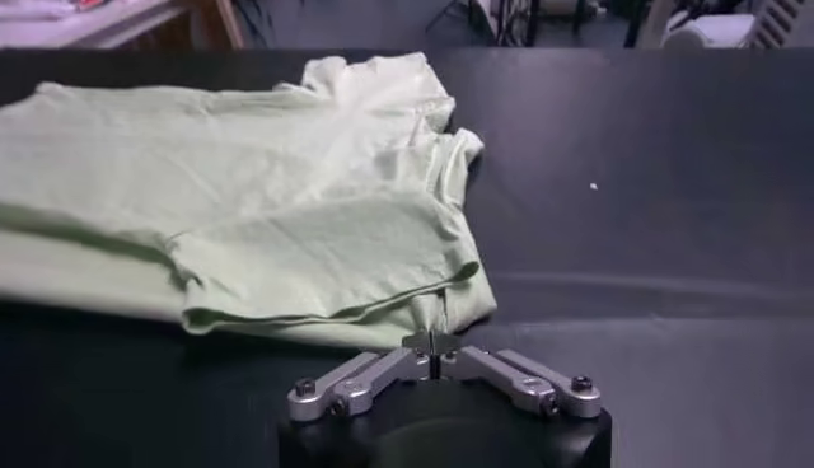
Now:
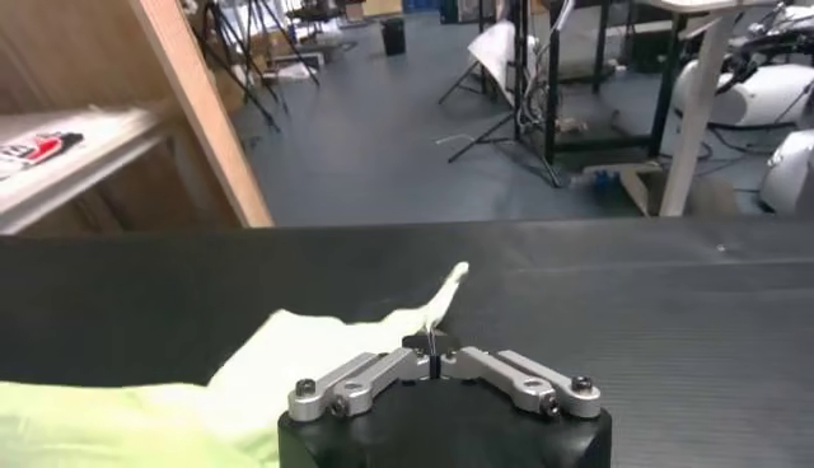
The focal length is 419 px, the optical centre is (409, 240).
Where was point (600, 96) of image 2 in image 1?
[579, 35]
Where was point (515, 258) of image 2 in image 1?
[482, 63]
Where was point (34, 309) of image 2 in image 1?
[149, 82]
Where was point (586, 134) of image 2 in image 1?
hidden
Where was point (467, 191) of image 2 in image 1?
hidden
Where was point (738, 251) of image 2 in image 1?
[616, 62]
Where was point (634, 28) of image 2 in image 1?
out of view
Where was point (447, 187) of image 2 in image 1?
hidden
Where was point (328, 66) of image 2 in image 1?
out of view
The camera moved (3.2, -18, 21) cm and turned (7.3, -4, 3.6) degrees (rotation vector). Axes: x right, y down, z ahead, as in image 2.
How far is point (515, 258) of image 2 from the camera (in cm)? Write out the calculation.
Match in image 1: (482, 63)
Lens distortion: small
Without the rotation = (482, 63) rotated by (-7.3, 4, -3.6) degrees = (499, 116)
Parallax in y = 116 - 258 = -142 px
Pixels from centre = 116 - 240 = -124 px
Depth = (focal length · move down - pixels from centre · move ahead) / parallax = (419 · (-18) - (-124) · 21) / (-142) = (-7542 - (-2604)) / (-142) = -4938 / (-142) = 34.8 cm
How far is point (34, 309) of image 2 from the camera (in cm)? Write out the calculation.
Match in image 1: (149, 82)
Lens distortion: small
Without the rotation = (149, 82) rotated by (-7.3, 4, -3.6) degrees = (189, 160)
Parallax in x = 189 - 34 = 155 px
Pixels from centre = 189 - 409 = -220 px
Depth = (focal length · move right - pixels from centre · move ahead) / parallax = (419 · 3.2 - (-220) · 21) / 155 = (1340.8 - (-4620)) / 155 = 5960.8 / 155 = 38.5 cm
